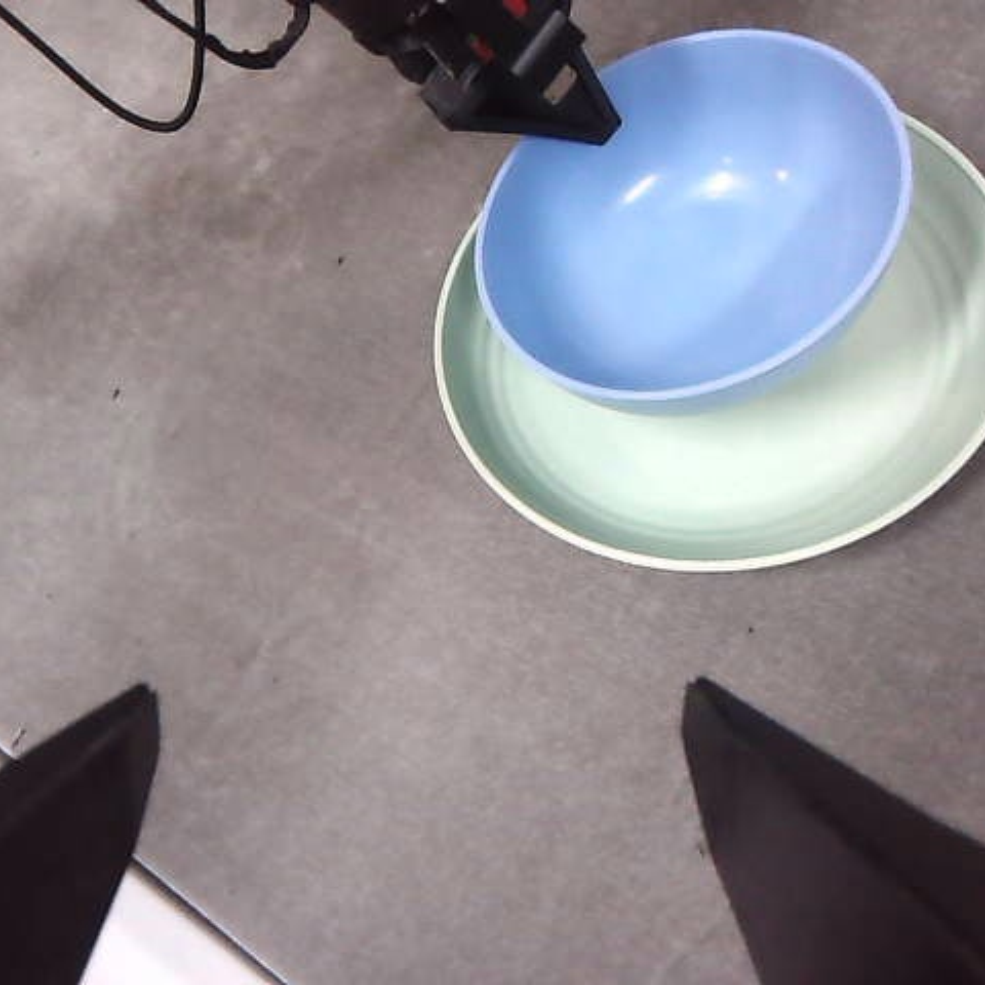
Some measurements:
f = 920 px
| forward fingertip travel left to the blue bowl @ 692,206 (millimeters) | 266 |
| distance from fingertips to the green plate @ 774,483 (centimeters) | 23.4 |
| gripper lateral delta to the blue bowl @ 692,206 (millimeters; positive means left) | -103 |
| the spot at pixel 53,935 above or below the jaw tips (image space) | below |
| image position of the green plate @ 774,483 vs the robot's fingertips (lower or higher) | higher |
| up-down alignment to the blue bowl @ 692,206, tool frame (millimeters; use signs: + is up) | 45 |
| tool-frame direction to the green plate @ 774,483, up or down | down |
